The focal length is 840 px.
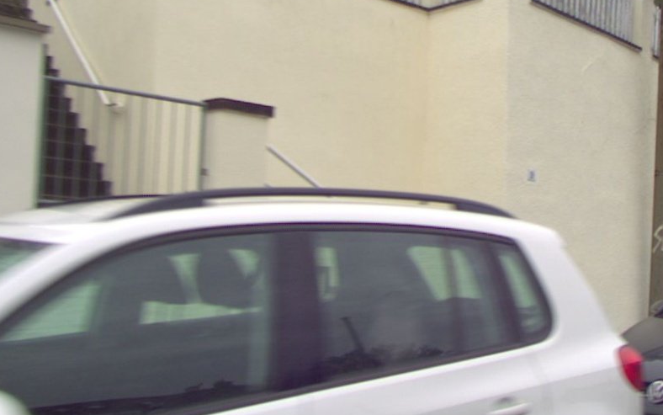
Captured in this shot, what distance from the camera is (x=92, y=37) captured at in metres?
9.23

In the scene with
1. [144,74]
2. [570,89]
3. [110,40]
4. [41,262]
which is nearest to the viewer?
[41,262]

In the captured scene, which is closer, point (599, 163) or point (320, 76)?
point (320, 76)

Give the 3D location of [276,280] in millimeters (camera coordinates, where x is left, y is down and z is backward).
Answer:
(155, 203, -2421)

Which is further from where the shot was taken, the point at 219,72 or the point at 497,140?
the point at 497,140

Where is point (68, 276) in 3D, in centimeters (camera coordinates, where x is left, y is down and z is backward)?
(63, 16, -210)

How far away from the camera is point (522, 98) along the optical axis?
8.86 m

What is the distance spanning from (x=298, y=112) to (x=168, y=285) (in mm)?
6589

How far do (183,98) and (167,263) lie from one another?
580 centimetres

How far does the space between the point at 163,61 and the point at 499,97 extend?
11.3 ft

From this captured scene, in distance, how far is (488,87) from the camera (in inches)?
353

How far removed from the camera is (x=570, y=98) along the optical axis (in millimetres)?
9492

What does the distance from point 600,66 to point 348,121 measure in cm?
333

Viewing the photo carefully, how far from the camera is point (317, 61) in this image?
884cm

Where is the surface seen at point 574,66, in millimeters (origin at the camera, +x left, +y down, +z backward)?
(-2838, -1583, -9569)

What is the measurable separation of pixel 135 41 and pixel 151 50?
427 millimetres

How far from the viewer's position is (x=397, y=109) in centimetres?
947

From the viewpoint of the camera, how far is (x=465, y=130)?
9.21 metres

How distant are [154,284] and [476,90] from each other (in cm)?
739

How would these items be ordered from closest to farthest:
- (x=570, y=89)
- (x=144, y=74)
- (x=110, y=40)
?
(x=144, y=74), (x=110, y=40), (x=570, y=89)

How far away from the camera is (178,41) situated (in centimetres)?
794

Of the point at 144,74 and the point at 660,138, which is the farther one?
the point at 660,138

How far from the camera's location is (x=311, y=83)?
28.8ft
